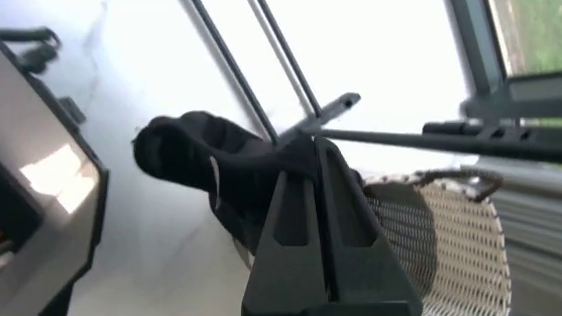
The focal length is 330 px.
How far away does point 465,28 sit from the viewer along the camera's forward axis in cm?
106.9

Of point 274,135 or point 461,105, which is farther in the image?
point 461,105

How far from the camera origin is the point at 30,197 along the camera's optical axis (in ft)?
1.505

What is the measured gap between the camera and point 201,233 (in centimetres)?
83.2

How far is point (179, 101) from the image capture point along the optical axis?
2.560 feet

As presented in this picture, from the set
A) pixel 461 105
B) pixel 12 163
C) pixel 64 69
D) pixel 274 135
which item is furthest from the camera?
pixel 461 105

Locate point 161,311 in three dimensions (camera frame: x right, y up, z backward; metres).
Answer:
(-0.295, -0.379, -0.803)

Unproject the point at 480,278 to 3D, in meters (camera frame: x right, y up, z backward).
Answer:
(0.402, -0.242, -0.651)

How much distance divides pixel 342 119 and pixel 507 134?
0.581 m

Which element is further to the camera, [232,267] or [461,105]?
[461,105]

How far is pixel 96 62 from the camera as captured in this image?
70.3 centimetres

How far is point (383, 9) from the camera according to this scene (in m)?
0.956

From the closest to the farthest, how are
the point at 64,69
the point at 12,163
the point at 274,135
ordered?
the point at 12,163 → the point at 64,69 → the point at 274,135

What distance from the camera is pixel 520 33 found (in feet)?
3.733

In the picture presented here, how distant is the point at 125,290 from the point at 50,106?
0.484 meters

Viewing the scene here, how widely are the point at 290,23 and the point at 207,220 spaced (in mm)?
555

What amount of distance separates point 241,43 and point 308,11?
208 millimetres

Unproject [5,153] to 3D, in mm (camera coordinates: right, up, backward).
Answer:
(-381, 5, -444)

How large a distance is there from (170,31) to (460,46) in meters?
0.941

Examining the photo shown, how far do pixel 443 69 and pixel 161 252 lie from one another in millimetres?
1027

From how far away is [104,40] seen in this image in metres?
0.706

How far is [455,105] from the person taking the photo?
1.124 metres
